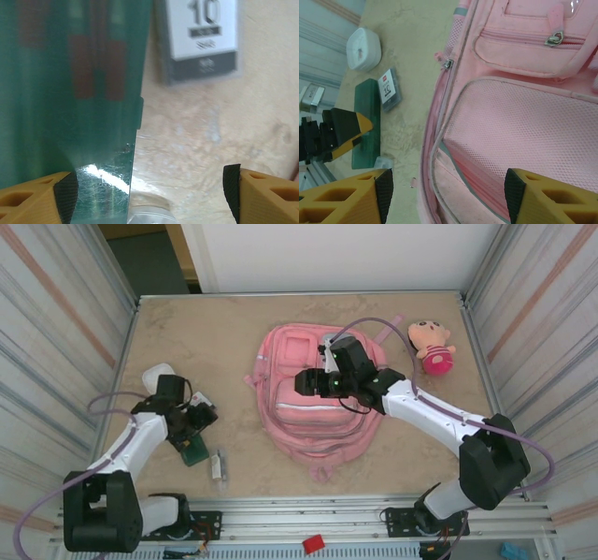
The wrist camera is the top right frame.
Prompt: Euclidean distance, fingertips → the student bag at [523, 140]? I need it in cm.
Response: That's about 9.5 centimetres.

